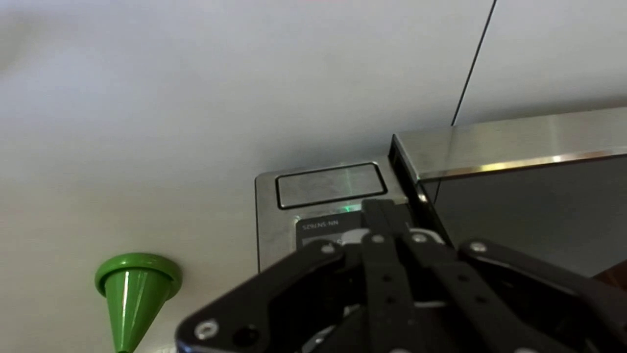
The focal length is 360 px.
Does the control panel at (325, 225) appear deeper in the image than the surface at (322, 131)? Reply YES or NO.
NO
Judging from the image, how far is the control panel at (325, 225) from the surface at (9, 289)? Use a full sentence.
A straight line from the control panel at (325, 225) to the surface at (9, 289) would be 30.1 centimeters long.
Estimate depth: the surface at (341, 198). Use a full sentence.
The estimated depth of the surface at (341, 198) from the camera is 21.0 centimeters.
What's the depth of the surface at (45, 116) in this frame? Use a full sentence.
The distance from the camera to the surface at (45, 116) is 20.7 centimeters.
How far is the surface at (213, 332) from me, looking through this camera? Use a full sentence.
From the lens, the surface at (213, 332) is about 8.4 centimeters away.
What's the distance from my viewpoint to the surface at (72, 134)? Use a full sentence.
The z-distance from the camera to the surface at (72, 134) is 21.8 centimeters.
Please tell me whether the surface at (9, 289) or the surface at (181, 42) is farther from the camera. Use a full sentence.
Between the surface at (9, 289) and the surface at (181, 42), the object deeper in the scene is the surface at (9, 289).
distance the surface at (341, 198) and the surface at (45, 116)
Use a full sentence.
The surface at (45, 116) lies at a distance from the surface at (341, 198) of about 17.7 centimeters.
